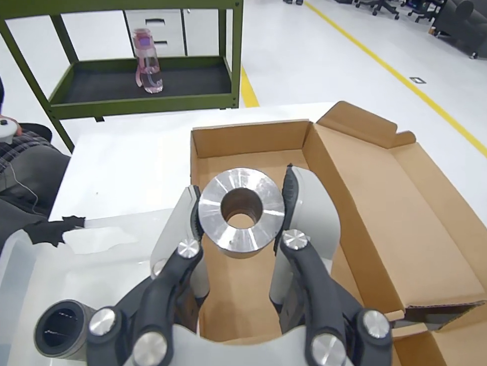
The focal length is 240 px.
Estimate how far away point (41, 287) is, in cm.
30.2
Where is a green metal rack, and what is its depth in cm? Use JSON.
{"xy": [99, 87], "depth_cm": 93.9}
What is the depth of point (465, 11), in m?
2.358
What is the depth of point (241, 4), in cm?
64.5
